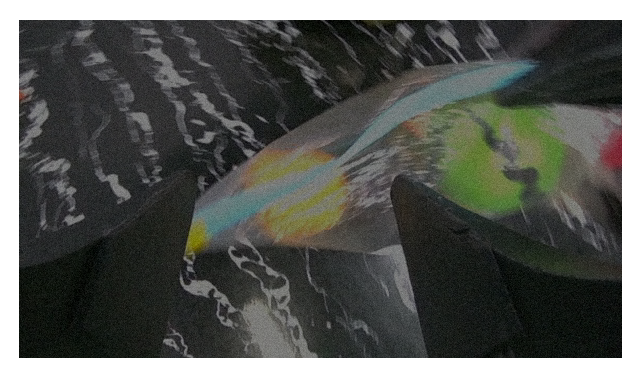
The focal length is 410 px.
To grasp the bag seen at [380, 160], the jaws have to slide right.
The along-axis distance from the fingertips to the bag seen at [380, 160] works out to 5.4 cm.
